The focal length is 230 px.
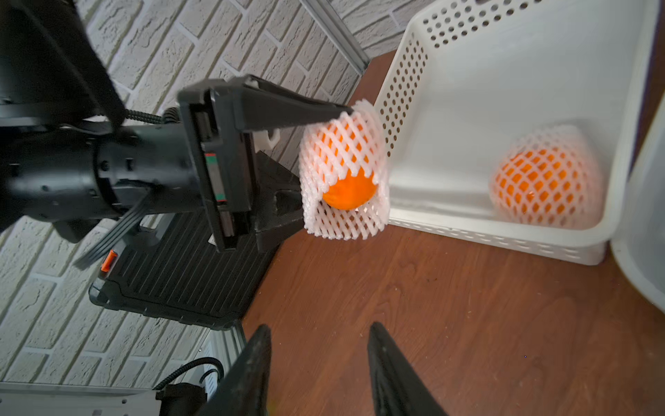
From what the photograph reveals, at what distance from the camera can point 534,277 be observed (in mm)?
208

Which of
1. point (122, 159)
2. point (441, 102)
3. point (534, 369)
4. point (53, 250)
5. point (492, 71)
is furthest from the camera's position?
point (53, 250)

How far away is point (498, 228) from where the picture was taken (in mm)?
177

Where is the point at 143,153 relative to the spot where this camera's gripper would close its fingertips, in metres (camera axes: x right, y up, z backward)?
(-0.105, 0.078, -0.043)

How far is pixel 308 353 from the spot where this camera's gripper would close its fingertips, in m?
0.31

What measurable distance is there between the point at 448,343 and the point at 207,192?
25.8 cm

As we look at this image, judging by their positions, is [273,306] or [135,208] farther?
[273,306]

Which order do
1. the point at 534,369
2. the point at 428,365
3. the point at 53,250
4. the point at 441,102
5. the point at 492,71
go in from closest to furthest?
the point at 534,369, the point at 428,365, the point at 492,71, the point at 441,102, the point at 53,250

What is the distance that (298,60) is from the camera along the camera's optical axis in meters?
0.59

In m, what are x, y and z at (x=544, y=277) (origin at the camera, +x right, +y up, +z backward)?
(0.195, -0.060, -0.204)

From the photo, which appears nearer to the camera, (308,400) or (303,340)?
(308,400)

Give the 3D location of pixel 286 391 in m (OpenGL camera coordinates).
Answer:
(-0.053, -0.270, -0.361)

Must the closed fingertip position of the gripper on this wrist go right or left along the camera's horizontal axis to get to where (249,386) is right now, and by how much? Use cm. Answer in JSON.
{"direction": "left", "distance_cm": 2.1}

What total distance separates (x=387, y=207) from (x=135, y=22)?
569 mm

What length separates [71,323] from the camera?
1.587 feet

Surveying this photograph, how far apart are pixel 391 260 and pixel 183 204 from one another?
0.865ft

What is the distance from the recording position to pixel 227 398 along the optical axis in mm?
61

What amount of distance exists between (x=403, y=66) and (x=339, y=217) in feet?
1.11

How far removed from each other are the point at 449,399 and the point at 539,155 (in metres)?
0.22

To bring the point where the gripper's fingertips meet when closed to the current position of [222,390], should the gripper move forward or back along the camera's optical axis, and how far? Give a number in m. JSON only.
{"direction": "back", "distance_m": 0.031}

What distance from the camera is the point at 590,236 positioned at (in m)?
0.14

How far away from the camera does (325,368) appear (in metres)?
0.33

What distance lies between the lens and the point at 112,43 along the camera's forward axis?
1.378 ft

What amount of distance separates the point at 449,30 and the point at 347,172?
1.271ft

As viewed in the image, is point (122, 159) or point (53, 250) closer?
point (122, 159)

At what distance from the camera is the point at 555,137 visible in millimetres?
200

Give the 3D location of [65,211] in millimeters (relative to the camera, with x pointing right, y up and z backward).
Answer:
(-155, -4, -141)
